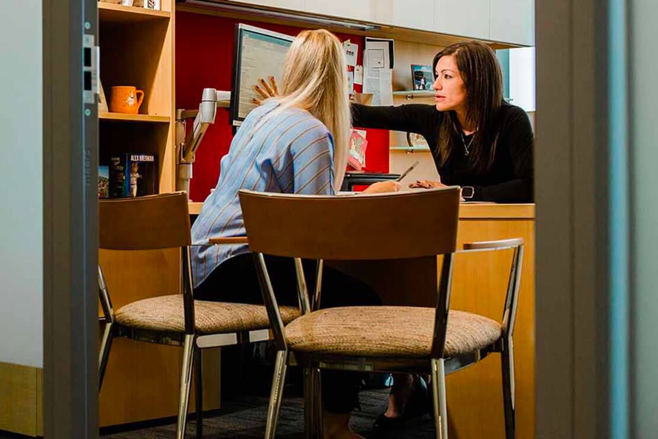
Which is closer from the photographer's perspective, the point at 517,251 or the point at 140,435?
the point at 517,251

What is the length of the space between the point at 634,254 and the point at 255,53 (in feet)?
9.00

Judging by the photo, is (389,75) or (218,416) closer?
(218,416)

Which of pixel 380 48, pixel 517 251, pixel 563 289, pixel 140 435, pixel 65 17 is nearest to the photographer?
pixel 563 289

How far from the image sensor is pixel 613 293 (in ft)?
3.67

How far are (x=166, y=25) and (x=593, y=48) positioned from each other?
9.19 ft

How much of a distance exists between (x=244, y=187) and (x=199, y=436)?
83cm

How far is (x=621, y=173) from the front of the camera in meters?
1.12

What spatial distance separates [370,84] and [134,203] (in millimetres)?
2787

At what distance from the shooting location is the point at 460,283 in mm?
2660

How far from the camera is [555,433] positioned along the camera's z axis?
1.16 m

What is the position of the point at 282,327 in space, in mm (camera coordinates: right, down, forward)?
(-103, 236, 2197)

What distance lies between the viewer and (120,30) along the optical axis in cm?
390

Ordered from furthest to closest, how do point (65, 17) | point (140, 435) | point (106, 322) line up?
point (140, 435)
point (106, 322)
point (65, 17)

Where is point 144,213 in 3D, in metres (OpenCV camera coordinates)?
(-0.48, -0.02, 2.61)

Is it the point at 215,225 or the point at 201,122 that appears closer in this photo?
the point at 215,225

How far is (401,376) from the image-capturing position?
137 inches

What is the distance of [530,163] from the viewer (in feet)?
11.3

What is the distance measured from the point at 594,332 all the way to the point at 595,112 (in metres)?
0.24

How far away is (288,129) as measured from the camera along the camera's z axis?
295 centimetres

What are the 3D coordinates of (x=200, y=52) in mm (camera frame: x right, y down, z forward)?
(-583, -757, 4505)

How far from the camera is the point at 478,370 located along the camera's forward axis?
8.64 feet

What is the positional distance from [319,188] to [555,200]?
5.92 feet
